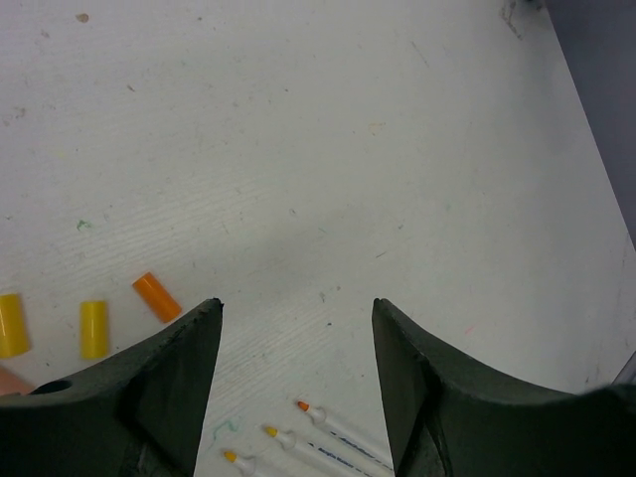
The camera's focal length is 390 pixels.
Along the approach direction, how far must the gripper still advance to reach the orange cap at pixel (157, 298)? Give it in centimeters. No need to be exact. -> About 4 centimeters.
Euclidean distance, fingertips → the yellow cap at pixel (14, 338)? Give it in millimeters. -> About 155 millimeters.
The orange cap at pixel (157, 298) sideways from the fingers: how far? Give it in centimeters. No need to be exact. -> Left 9 centimeters.
